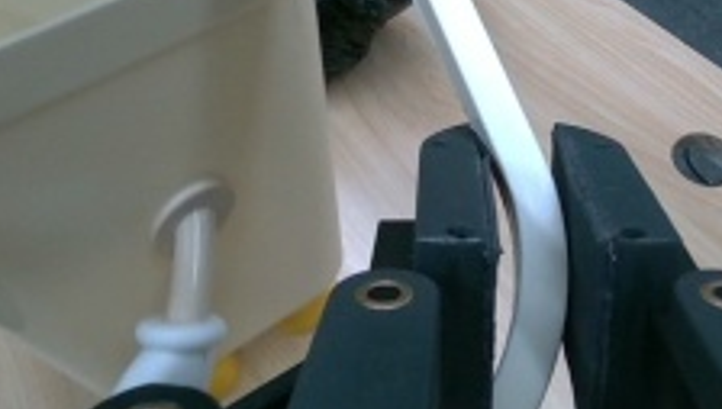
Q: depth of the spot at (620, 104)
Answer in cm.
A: around 52.1 cm
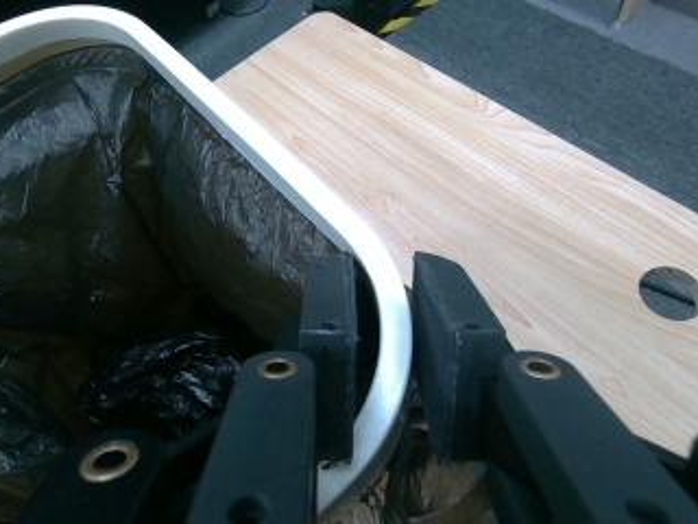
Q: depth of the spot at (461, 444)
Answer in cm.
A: around 7.7 cm
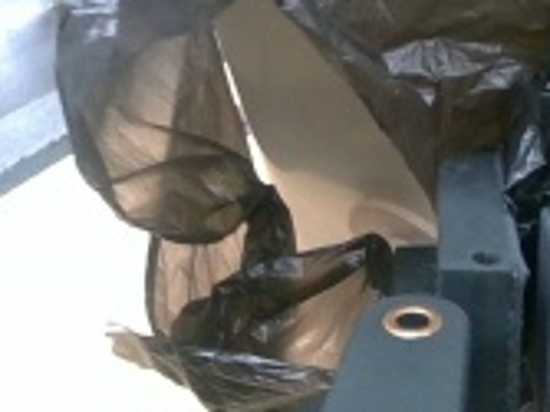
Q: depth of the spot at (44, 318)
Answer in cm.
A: around 46.7 cm
